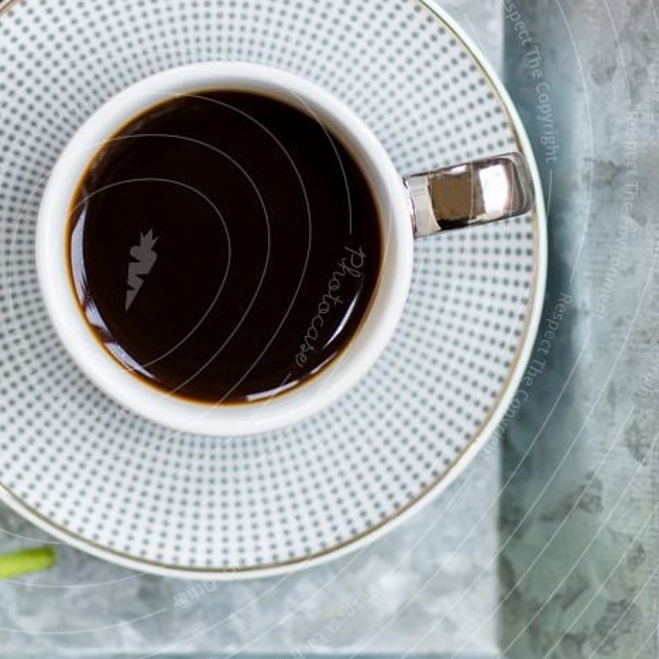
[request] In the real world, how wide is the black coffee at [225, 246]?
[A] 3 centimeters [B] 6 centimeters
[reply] B
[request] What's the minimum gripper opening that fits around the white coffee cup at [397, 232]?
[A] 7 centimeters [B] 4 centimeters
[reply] A
